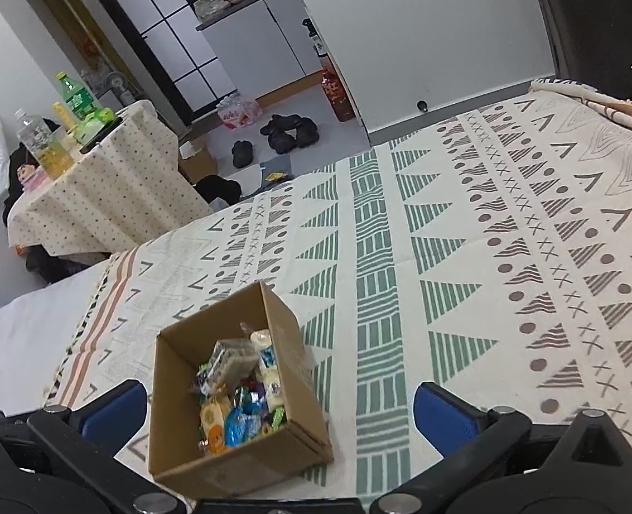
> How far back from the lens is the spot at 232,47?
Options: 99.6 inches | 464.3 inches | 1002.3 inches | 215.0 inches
99.6 inches
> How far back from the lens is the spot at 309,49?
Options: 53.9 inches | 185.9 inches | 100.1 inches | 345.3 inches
100.1 inches
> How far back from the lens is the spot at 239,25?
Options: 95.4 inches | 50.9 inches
95.4 inches
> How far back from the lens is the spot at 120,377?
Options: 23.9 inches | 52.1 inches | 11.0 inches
23.9 inches
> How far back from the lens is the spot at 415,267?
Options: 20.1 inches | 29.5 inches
20.1 inches
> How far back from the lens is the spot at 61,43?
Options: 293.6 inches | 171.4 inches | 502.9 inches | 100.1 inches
100.1 inches
